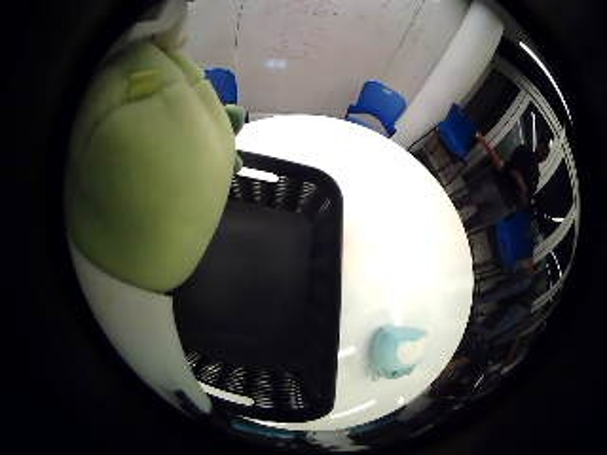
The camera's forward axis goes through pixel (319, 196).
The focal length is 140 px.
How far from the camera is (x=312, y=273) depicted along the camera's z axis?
0.721 feet

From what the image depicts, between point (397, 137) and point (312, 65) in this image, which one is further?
point (397, 137)

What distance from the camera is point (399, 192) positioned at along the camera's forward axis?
0.42 meters

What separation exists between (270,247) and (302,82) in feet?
5.23

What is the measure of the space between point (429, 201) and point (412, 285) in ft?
1.04

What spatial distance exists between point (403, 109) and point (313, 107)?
3.230ft

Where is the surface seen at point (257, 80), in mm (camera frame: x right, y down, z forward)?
(-646, -1124, 1073)

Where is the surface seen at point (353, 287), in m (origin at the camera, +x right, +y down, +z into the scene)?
(0.063, 0.185, 0.246)

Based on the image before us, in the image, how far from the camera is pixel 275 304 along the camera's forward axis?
0.20 meters

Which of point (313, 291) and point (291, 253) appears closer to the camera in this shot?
point (313, 291)

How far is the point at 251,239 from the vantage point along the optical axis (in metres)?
0.24

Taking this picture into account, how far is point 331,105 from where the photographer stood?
1.53 meters

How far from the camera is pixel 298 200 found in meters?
0.26

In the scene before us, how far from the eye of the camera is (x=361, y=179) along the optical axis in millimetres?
398

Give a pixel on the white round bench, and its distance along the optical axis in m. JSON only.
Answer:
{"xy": [418, 237], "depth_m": 0.350}

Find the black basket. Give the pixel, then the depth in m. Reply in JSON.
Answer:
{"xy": [329, 285], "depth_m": 0.148}

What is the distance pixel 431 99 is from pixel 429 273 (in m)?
2.13

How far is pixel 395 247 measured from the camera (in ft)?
1.03

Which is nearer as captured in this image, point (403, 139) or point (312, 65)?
point (312, 65)
